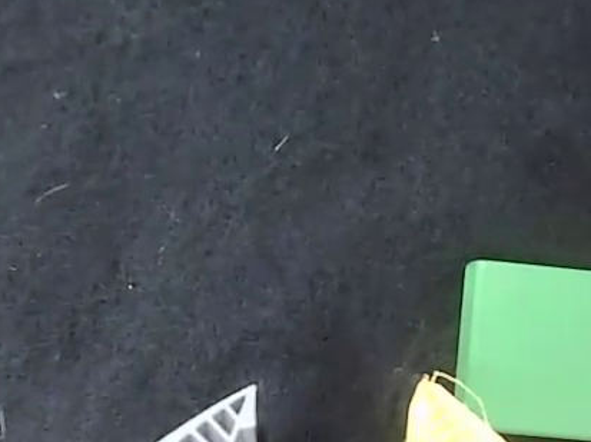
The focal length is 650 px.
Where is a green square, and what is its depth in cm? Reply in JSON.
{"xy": [553, 348], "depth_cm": 13.2}
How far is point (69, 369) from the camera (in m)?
0.137
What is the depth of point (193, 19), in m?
0.138
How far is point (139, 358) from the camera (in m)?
0.137
